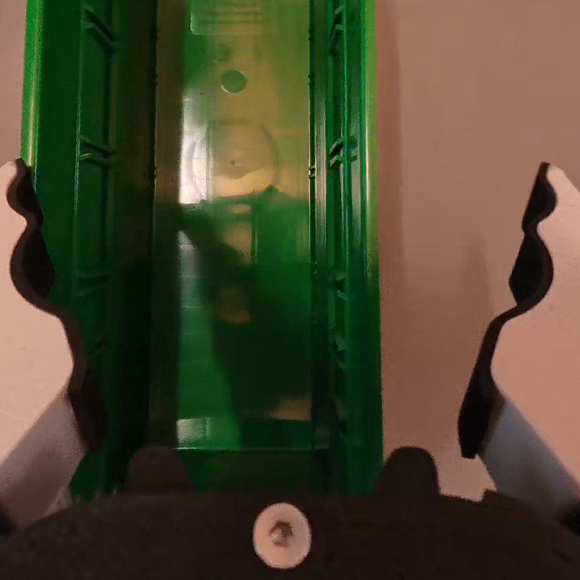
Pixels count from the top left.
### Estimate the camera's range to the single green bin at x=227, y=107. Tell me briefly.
Approximately 9.0 inches.

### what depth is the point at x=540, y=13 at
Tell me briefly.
Around 12.7 inches.

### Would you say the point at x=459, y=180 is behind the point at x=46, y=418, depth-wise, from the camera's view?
Yes

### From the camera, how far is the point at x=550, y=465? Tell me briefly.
Somewhere near 2.6 inches.

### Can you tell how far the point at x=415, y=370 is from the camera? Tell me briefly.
Roughly 15.2 inches.

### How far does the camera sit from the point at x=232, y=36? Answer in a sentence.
It's roughly 8.8 inches from the lens.

